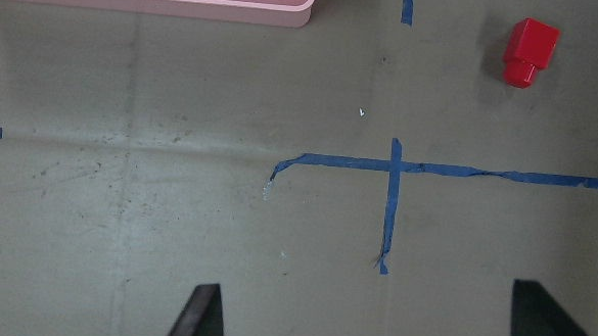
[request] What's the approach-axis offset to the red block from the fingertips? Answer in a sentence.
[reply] In the pointing direction, the distance still to close between the jaws and the red block is 0.267 meters.
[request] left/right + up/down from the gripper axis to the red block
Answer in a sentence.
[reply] Aligning the claw with the red block in the gripper's frame takes 0.167 meters to the right and 0.104 meters up.
